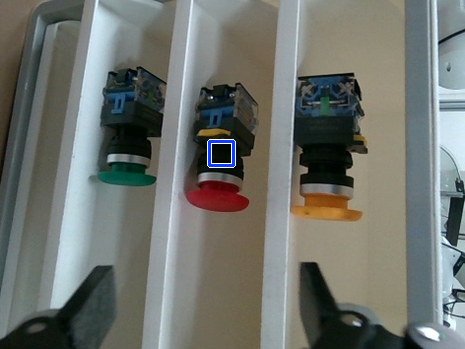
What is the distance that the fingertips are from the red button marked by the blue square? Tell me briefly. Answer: 8.6cm from the fingertips.
